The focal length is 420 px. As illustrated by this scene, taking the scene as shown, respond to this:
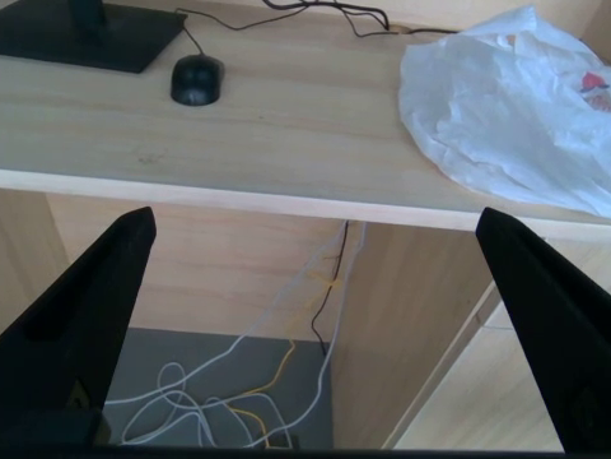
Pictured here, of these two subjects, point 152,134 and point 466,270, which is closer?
point 152,134

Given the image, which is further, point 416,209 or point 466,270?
point 466,270

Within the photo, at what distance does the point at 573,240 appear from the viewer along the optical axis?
378 millimetres

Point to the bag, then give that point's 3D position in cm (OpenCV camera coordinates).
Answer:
(544, 109), at (17.4, -8.7, 31.2)

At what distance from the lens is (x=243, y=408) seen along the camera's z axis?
3.778ft

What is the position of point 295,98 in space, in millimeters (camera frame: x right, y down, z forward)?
(-10, -145, 471)

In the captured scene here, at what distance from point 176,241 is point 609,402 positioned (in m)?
1.007

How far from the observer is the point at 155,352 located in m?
1.229

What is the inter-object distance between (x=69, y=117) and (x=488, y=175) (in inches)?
15.24

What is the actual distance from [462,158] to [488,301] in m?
0.167

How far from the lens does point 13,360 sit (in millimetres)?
72

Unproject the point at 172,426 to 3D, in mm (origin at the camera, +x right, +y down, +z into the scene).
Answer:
(-356, 530, 1104)

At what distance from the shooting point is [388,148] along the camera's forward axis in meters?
0.415

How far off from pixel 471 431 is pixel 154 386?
864 mm

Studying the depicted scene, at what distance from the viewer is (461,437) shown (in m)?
0.667

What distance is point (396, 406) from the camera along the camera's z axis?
0.695 meters

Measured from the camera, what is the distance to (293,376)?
121.8 cm

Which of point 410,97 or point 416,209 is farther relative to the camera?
point 410,97
